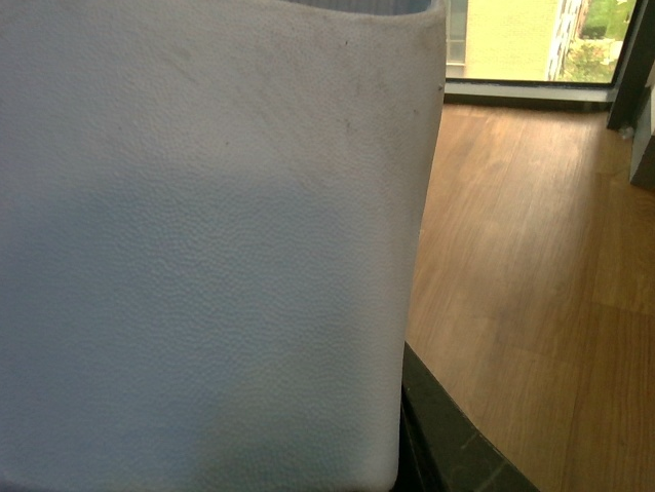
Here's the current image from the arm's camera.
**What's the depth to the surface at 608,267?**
~25.9 inches.

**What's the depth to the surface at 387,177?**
~2.7 inches.

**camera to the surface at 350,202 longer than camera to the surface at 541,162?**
No.

